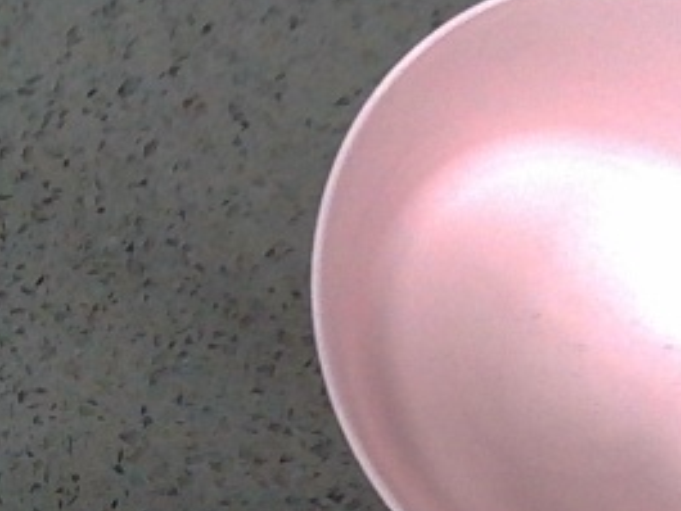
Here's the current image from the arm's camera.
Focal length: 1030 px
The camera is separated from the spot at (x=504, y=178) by 8.4 in.
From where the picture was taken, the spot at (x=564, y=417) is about 8.1 in away.
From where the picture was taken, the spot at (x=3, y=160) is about 8.3 in away.
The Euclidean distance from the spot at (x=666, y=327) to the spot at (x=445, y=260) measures 2.0 in.
